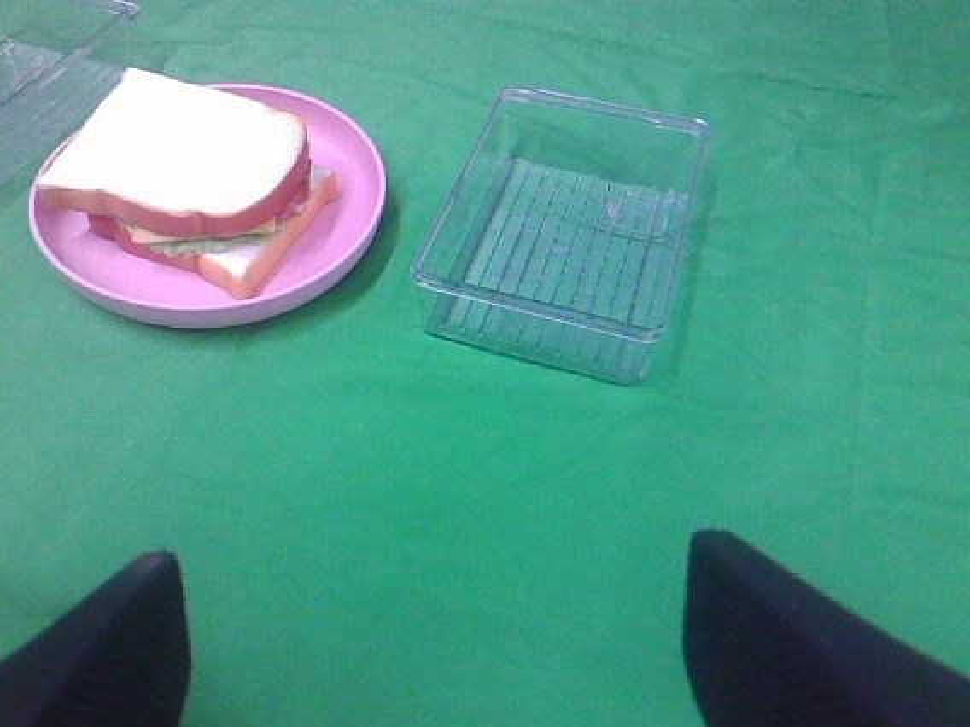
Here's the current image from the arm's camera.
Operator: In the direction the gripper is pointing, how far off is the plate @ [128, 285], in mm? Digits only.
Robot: 372
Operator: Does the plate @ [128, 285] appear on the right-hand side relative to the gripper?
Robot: Nope.
